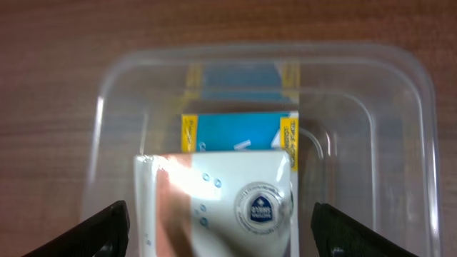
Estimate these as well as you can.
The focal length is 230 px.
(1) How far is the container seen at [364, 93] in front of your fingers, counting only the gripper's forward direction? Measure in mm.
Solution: 101
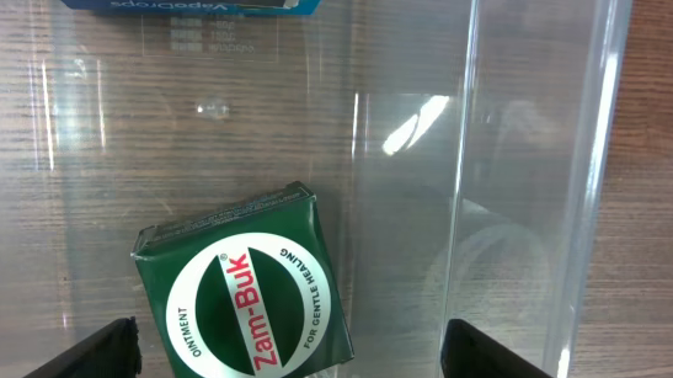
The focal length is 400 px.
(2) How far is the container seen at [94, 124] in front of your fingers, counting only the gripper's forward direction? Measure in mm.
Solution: 69
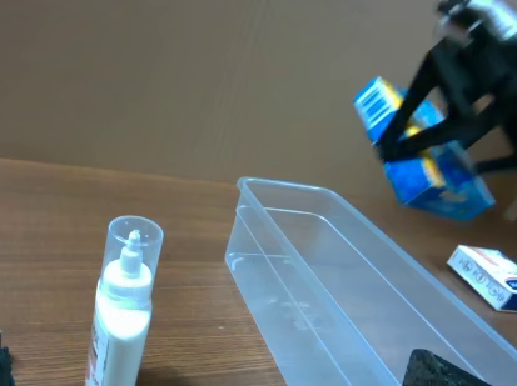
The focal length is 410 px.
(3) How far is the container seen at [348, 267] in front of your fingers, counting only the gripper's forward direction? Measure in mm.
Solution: 314
